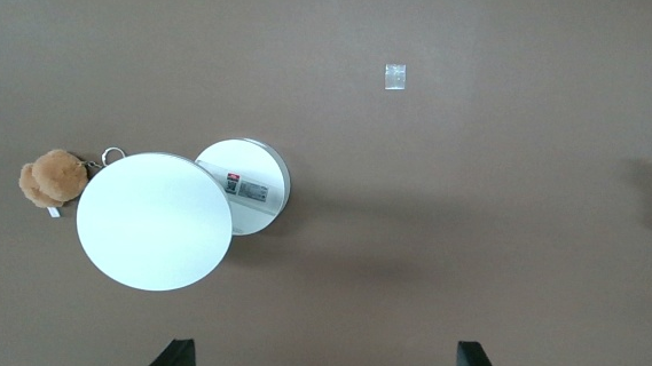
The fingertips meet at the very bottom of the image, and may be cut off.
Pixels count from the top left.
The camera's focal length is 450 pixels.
Input: For the fingertips to meet the stand at pixel <152, 220>, what sideways, vertical and forward/back shift is required?
Output: 15.1 cm left, 1.6 cm up, 19.0 cm forward
